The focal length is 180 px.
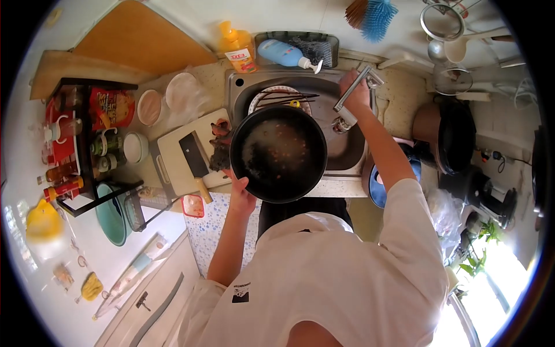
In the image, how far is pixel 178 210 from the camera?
140.4 centimetres

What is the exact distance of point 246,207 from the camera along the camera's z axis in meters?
0.458

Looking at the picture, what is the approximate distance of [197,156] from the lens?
0.661 metres

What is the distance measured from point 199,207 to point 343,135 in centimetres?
135.9

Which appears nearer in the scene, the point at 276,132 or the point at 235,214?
the point at 235,214

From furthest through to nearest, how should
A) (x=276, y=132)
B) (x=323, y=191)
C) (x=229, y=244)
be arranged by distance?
1. (x=323, y=191)
2. (x=276, y=132)
3. (x=229, y=244)

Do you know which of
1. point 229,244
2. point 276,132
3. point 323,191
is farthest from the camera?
point 323,191

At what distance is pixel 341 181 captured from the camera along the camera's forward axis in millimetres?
652

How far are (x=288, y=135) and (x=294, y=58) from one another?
8.79 inches

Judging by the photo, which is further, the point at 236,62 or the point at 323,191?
the point at 323,191

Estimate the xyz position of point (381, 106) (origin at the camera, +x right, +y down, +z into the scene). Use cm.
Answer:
(41.5, -24.1, 55.5)

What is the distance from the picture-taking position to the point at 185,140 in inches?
25.96

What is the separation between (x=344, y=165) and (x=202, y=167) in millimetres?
649

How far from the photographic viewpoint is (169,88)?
52.3 centimetres

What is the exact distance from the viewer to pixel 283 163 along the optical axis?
21.43 inches

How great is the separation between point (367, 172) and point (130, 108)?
3.773 feet

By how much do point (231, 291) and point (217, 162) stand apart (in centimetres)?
43.5

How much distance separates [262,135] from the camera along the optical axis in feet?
1.733

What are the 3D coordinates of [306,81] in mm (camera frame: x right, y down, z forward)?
(290, -761, 1401)

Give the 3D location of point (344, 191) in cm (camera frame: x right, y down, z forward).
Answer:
(28.4, 8.8, 65.8)

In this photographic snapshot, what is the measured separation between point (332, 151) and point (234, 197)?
1.804 feet

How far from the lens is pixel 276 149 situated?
0.536 meters
